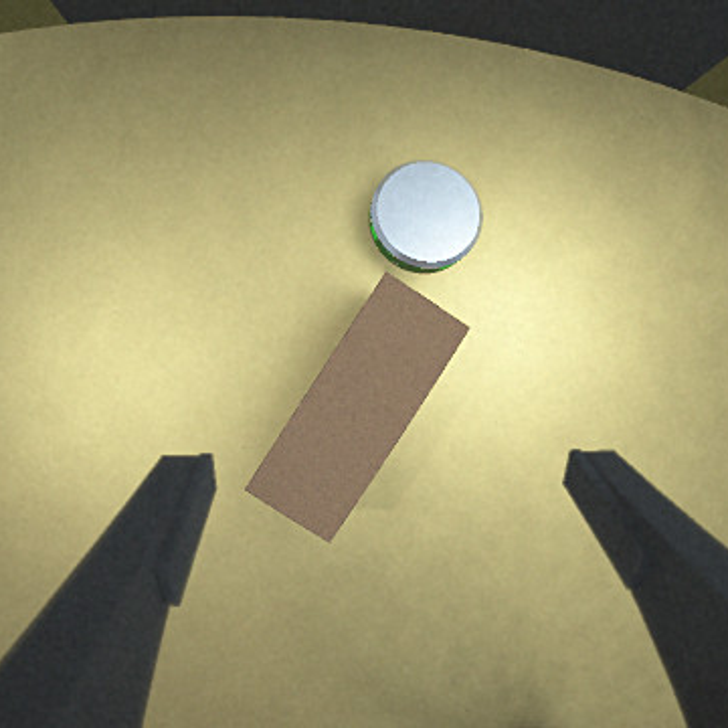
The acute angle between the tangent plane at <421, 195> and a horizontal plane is 0°.
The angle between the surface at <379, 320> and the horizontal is 0°.
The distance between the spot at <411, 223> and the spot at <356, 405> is 6 inches.
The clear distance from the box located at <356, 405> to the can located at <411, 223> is 1 inch.
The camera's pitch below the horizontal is 87°.
